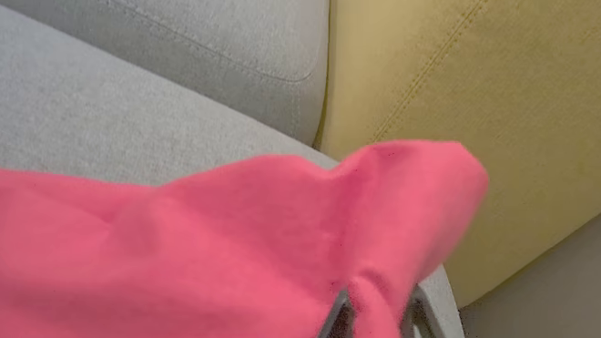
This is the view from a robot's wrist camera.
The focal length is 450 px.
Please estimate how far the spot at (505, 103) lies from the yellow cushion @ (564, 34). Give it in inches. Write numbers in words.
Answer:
Three inches.
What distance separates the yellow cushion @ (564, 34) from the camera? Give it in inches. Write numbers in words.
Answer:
Fourteen inches.
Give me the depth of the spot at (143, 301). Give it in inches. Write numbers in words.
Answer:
Four inches.
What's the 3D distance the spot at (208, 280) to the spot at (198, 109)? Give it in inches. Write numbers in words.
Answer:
Ten inches.
